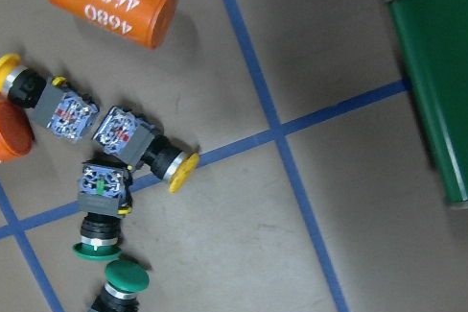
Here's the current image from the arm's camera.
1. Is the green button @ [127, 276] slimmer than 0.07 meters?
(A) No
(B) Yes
(B) Yes
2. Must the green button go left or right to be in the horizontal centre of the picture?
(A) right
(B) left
(A) right
